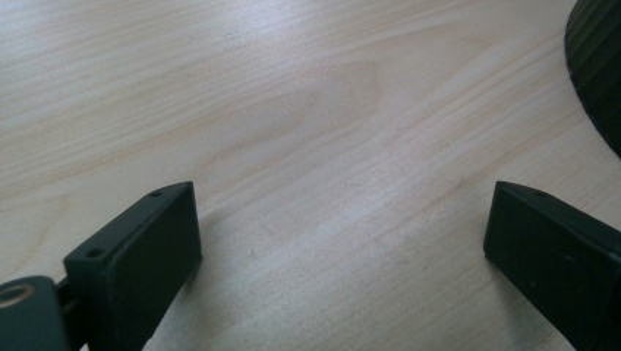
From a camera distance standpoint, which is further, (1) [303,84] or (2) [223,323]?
(1) [303,84]

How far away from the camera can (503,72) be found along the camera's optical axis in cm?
13.5

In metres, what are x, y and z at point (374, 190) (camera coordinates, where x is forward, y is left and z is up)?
(0.109, -0.022, -0.005)

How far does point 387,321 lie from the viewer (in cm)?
9.0

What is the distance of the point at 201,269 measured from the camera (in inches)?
3.78

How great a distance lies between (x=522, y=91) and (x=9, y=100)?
0.682 feet

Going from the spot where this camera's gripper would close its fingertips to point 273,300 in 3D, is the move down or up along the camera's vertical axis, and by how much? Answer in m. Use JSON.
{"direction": "down", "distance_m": 0.029}

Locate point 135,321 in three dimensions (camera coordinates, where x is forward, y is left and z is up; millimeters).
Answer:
(60, 34, -28)

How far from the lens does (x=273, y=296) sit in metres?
0.09

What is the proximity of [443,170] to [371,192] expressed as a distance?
0.03 metres

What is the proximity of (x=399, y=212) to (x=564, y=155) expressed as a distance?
0.222 feet

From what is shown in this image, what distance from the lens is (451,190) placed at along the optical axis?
109 millimetres

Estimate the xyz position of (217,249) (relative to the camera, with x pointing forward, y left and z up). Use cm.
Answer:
(9.9, 2.9, -2.3)

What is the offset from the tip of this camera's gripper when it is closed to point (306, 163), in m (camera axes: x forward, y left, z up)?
(0.000, 0.011, 0.012)

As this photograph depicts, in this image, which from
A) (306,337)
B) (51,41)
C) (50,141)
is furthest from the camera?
(51,41)

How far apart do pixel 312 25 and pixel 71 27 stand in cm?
11.3

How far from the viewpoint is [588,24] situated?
12.7 centimetres

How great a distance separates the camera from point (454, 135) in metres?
0.12

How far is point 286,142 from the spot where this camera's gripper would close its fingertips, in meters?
0.03

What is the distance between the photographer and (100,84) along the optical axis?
5.14 inches

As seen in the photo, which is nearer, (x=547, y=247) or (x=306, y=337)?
(x=547, y=247)

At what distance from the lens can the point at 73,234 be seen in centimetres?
10.1

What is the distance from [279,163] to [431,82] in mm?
73

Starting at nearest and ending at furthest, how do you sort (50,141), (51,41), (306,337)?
1. (306,337)
2. (50,141)
3. (51,41)

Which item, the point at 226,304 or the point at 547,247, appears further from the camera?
the point at 226,304

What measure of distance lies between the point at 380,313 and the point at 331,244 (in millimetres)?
24

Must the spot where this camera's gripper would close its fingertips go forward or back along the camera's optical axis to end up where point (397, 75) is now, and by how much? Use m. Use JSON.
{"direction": "forward", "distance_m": 0.020}
